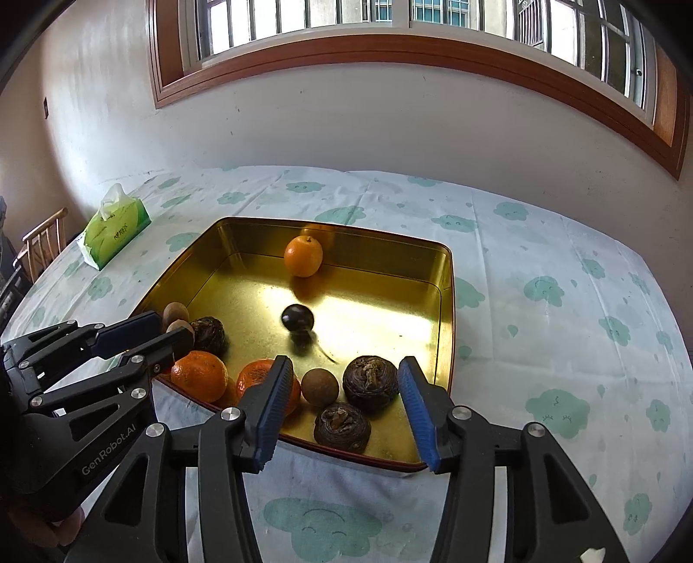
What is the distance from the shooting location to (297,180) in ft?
1.417

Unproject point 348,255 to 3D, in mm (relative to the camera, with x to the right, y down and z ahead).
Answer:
(3, -37, 253)

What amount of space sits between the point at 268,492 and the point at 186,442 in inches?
4.00

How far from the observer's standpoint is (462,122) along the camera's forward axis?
41.7cm

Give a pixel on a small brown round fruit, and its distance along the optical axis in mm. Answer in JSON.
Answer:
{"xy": [319, 386], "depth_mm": 159}

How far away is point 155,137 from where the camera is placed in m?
0.654

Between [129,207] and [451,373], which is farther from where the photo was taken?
[129,207]

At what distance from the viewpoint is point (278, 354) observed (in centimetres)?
20.3

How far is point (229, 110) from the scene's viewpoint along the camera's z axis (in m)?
0.541

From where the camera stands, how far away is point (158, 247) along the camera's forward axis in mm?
318

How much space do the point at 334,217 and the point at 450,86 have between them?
37.7 centimetres

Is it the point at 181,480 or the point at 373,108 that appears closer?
the point at 181,480

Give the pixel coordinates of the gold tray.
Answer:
(446, 312)

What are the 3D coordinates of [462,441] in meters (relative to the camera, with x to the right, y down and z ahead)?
(0.034, 0.043, 0.064)

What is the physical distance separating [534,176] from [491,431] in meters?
0.592

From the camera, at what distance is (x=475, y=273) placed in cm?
26.1

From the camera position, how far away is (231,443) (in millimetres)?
64

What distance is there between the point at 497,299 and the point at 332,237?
174 mm

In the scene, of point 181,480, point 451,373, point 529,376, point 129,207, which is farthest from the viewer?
point 129,207
